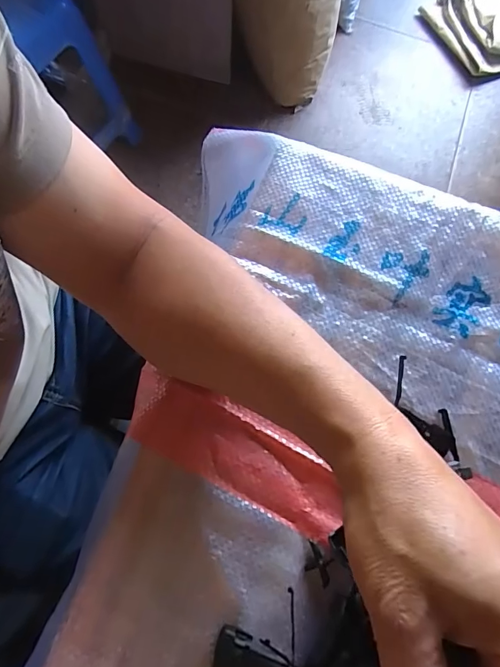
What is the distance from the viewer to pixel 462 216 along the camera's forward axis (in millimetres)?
351

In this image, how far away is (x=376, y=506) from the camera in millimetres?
182

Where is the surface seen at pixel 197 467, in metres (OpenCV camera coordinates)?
(-0.037, 0.092, 0.305)

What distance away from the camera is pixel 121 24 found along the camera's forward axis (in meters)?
1.115

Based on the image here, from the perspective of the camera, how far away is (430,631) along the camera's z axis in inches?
6.42

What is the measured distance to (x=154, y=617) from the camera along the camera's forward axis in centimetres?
28.4

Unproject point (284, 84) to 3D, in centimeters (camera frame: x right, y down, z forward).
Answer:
(10.6, -76.5, 116.9)

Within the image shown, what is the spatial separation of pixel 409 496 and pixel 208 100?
1.393 m

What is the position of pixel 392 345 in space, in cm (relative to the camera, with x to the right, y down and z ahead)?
(11.3, 0.7, 32.6)

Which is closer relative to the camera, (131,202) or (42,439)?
(131,202)

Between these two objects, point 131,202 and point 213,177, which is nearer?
point 131,202

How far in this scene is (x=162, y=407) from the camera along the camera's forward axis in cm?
31.3

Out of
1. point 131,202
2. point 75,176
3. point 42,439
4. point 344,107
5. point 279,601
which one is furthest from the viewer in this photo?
point 344,107

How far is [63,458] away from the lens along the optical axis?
1.446 ft

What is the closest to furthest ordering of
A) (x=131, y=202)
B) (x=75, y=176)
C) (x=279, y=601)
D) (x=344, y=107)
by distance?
1. (x=75, y=176)
2. (x=131, y=202)
3. (x=279, y=601)
4. (x=344, y=107)

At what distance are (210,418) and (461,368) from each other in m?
0.197

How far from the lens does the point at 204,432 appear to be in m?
0.309

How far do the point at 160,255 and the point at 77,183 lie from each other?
0.063 meters

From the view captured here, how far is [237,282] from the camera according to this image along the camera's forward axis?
0.253m

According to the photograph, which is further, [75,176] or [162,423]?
[162,423]

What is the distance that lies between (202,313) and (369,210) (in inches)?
7.68

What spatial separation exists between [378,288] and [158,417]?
200 mm

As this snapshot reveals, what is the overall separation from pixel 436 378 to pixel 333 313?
9.2 cm
